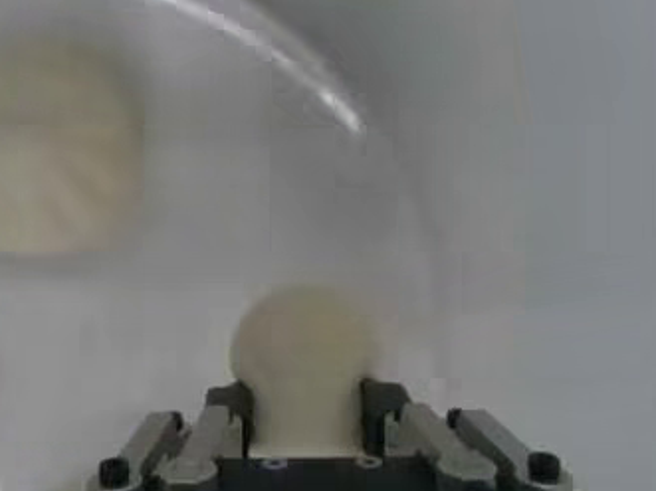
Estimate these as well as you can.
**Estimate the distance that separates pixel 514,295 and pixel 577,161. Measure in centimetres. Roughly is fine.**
7cm

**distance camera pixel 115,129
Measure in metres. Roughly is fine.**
0.25m

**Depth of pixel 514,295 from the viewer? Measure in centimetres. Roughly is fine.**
32cm

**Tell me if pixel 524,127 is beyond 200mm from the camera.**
yes

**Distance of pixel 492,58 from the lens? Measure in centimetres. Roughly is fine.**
31cm

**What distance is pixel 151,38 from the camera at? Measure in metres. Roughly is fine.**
0.25m

